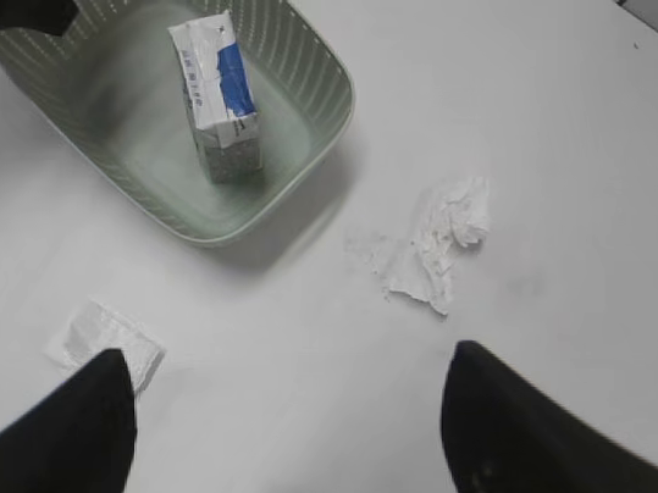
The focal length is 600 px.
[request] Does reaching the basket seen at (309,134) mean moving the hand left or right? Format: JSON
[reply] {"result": "right"}
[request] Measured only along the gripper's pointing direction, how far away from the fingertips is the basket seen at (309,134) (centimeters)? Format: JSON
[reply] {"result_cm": 34}
